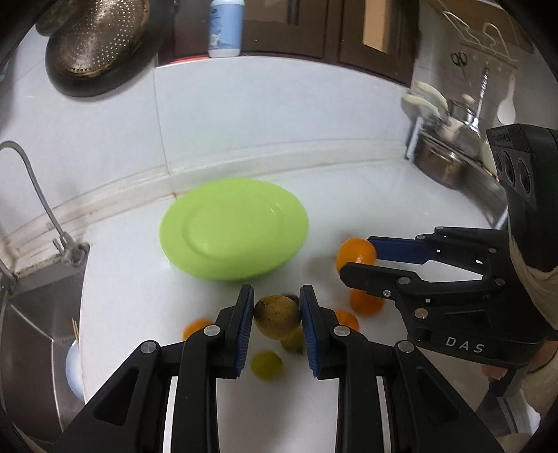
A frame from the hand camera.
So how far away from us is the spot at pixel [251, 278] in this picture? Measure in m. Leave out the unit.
0.258
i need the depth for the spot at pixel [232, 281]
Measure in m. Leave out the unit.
0.253
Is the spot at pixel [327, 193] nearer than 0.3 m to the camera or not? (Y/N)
N
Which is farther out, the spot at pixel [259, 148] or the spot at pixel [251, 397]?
spot at pixel [259, 148]
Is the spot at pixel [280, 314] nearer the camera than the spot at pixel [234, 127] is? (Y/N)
Y
